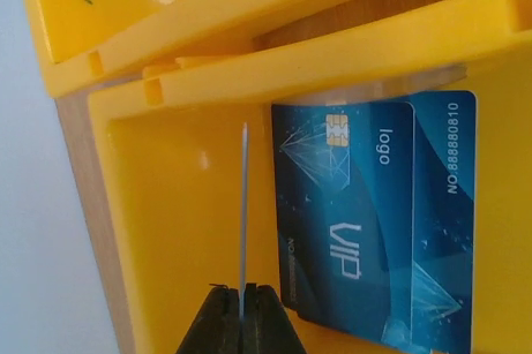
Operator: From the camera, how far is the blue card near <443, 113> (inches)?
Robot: 5.2 in
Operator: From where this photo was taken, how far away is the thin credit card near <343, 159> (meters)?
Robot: 0.156 m
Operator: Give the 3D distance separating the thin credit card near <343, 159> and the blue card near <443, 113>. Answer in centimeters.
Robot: 3.7 cm
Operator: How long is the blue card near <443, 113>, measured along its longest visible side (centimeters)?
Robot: 8.4 cm
